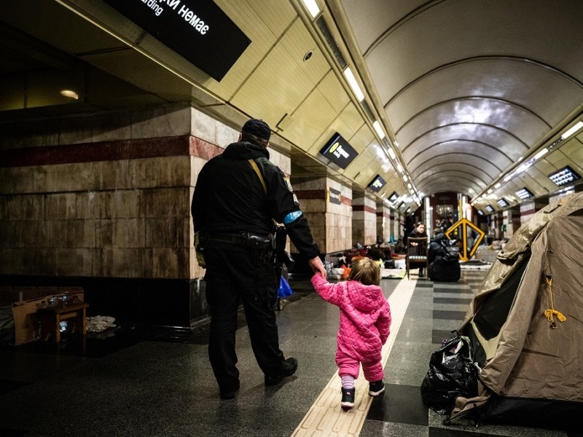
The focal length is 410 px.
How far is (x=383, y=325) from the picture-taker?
2.77m

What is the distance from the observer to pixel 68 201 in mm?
5391

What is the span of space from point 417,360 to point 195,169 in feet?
10.7

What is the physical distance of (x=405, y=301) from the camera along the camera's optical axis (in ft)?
21.8

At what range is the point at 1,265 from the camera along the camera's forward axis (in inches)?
222

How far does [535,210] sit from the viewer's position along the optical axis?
68.0 feet

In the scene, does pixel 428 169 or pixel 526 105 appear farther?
pixel 428 169

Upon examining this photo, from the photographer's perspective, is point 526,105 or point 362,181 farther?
point 362,181

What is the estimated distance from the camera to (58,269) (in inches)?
212

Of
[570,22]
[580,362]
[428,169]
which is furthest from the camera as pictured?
[428,169]

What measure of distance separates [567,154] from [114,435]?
46.0 ft

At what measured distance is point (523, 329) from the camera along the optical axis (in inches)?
95.0

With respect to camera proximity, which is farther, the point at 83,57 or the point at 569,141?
the point at 569,141

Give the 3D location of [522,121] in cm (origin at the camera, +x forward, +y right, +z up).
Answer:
(1170, 662, 276)

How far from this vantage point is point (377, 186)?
1599 centimetres

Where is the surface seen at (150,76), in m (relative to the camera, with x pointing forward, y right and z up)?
(4.16, -1.43, 1.45)

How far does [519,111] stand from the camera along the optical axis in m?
11.0

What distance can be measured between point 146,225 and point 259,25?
2689mm

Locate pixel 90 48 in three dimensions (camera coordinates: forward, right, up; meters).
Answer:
(3.66, -1.79, 1.52)

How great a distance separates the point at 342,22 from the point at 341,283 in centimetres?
372

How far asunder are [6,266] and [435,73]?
27.2 ft

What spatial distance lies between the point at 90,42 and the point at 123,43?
0.30 m

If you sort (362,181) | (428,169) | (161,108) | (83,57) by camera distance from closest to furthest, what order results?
(83,57) → (161,108) → (362,181) → (428,169)
